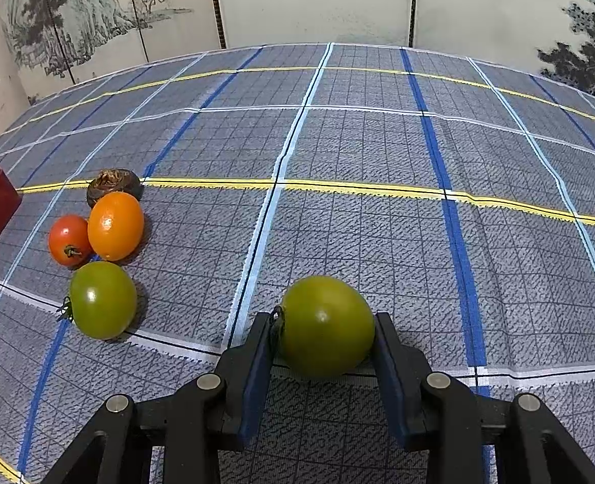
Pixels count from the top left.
Query: the spot at pixel [180, 97] or the spot at pixel [220, 51] nearer to camera
Result: Pretty sure it's the spot at pixel [180, 97].
Query: I'd like the distance from the camera to the spot at pixel [350, 159].
Result: Roughly 201 millimetres from the viewpoint.
Query: Find the depth of the spot at pixel [513, 121].
Result: Roughly 232 millimetres.
